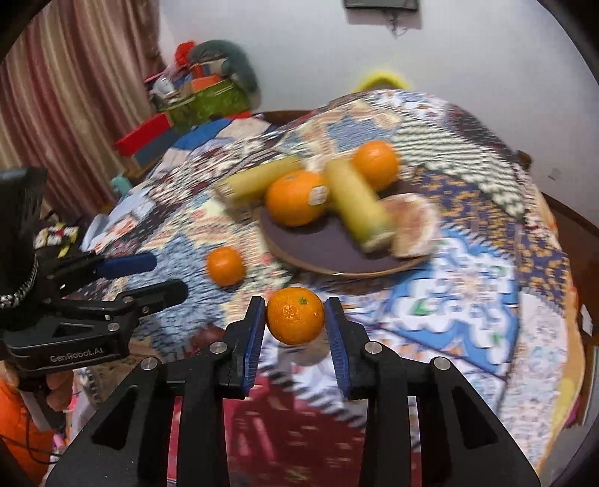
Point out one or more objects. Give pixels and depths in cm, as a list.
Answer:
- large orange (296, 199): 20.9 cm

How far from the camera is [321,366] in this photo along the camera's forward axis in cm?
14.7

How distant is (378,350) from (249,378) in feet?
0.155

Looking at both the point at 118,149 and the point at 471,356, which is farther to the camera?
the point at 118,149

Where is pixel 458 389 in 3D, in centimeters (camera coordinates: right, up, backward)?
(5.4, -4.6, -5.0)

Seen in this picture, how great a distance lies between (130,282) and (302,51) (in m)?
1.509

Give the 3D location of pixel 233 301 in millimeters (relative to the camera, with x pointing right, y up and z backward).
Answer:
(-53, -47, -198)

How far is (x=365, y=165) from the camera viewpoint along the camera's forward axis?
0.761ft

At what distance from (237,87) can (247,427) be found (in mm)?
1795

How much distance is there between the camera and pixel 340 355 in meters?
0.079

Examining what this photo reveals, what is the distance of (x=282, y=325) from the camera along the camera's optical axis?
0.383 feet

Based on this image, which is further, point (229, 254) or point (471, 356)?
point (229, 254)

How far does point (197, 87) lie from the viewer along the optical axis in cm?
112.0

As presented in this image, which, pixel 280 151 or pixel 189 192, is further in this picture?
pixel 280 151

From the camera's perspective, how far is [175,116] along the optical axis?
1309 mm

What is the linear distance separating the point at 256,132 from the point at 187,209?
0.744 metres

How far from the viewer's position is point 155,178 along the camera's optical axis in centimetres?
71.6

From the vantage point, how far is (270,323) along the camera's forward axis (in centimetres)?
12.1
